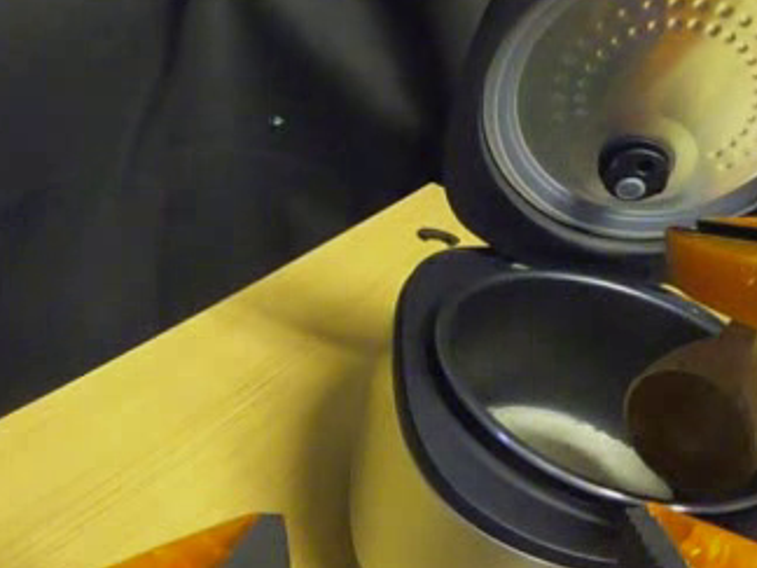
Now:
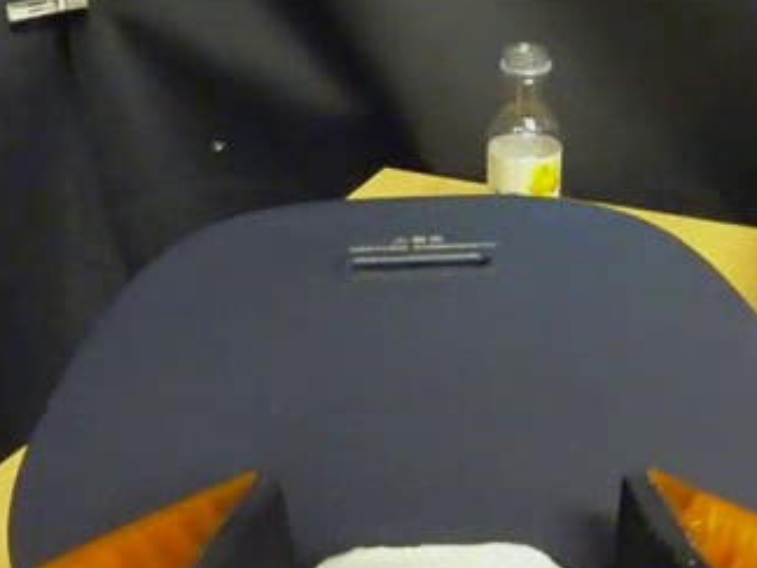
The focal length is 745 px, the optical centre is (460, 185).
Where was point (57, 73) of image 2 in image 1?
[167, 12]
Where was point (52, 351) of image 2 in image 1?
[57, 262]
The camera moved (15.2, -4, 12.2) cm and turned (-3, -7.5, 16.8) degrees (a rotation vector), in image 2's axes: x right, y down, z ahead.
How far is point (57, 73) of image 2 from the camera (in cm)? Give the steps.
Same point in image 1: (167, 12)
Lens distortion: too large to triangulate
Estimated depth ≈ 79.9 cm
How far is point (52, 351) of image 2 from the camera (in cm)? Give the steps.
Same point in image 1: (57, 262)
Lens distortion: too large to triangulate
Estimated depth ≈ 82.5 cm
